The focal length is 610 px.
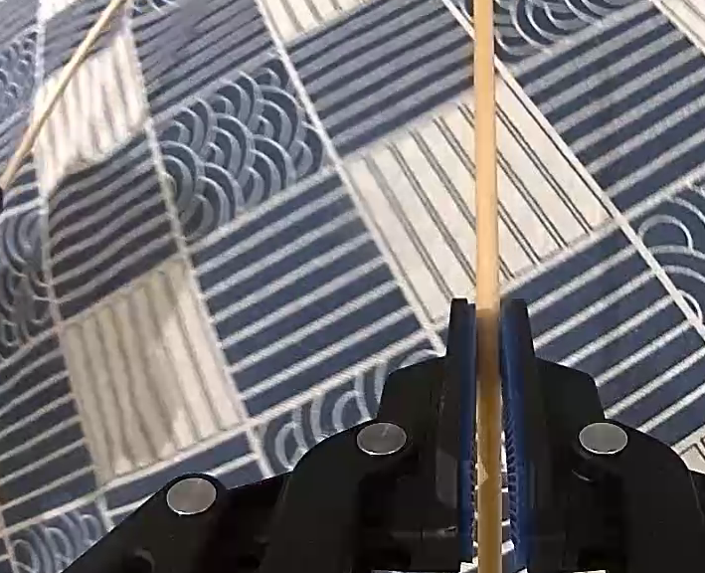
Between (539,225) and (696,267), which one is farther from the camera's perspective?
(539,225)

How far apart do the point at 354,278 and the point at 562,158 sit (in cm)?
8.7

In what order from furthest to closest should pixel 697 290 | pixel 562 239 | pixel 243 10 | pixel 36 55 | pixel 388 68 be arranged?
pixel 36 55 > pixel 243 10 > pixel 388 68 > pixel 562 239 > pixel 697 290

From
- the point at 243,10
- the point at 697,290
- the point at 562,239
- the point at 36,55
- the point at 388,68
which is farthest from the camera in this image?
the point at 36,55

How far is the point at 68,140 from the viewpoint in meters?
0.299

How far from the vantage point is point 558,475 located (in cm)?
7.0

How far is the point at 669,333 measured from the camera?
17.7cm

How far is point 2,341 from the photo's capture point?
0.271 m

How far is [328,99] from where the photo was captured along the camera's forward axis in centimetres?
24.9

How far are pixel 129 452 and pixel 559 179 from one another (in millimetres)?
196

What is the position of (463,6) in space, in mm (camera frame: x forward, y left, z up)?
(243, -46, 121)

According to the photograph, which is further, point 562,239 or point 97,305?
point 97,305

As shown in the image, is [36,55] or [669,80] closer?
[669,80]

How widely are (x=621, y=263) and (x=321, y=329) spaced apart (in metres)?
0.106

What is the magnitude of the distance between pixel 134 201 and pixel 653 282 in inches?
8.60

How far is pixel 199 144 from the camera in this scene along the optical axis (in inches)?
10.44

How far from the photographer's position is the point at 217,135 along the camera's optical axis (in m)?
0.263

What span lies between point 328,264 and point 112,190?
122mm

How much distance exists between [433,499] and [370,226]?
0.530 feet

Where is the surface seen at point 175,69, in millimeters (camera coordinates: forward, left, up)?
(287, 93, 105)

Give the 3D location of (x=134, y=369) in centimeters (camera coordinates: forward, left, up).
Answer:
(23.9, 9.0, -3.6)

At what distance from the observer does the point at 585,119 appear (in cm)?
20.8

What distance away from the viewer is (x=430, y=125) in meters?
0.229
